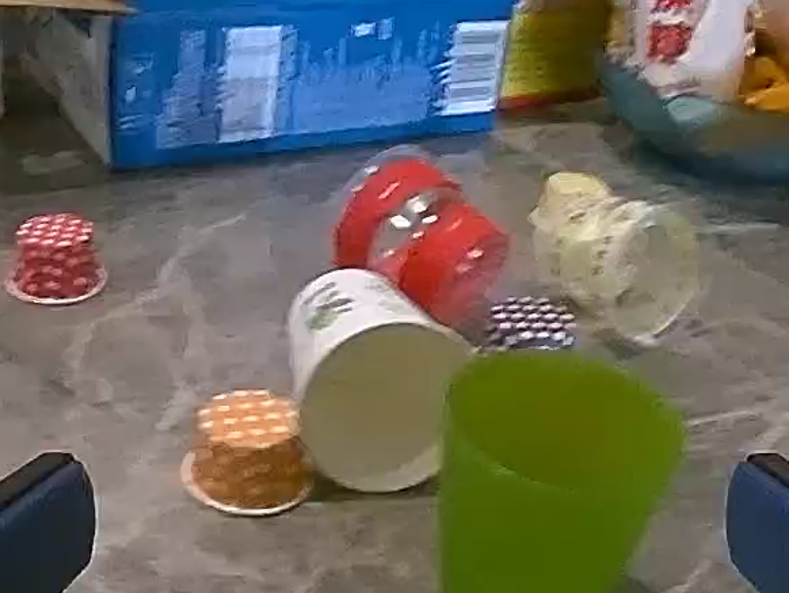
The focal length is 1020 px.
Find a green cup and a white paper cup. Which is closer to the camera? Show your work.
Green cup: at (525, 559), depth ~ 29.0 cm
White paper cup: at (374, 362), depth ~ 36.6 cm
Comparison: 29.0 < 36.6
Answer: green cup
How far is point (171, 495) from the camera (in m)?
0.366
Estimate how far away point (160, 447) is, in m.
0.391
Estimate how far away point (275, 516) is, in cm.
36.2
